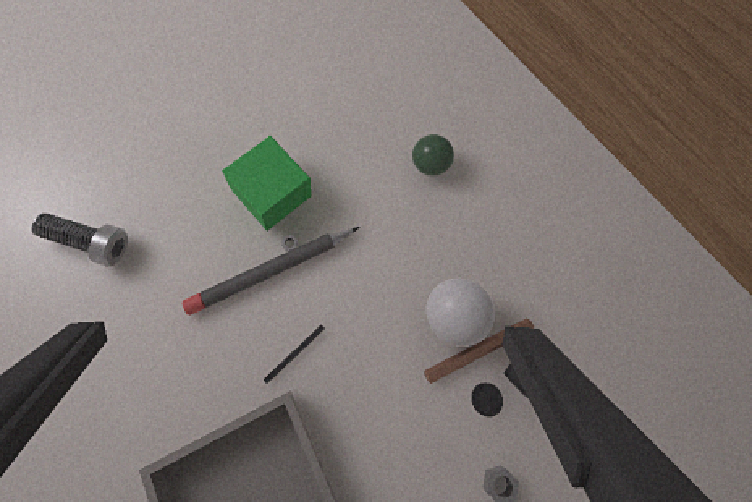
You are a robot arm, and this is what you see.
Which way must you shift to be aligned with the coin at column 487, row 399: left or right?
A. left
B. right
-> B
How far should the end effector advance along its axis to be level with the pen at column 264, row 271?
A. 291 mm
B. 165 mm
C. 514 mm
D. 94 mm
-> B
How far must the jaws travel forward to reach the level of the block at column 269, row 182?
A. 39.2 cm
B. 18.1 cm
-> B
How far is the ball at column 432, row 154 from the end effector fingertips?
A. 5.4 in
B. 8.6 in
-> B
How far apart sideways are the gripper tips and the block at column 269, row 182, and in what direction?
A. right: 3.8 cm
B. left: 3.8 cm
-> B
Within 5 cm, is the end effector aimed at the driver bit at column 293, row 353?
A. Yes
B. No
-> B
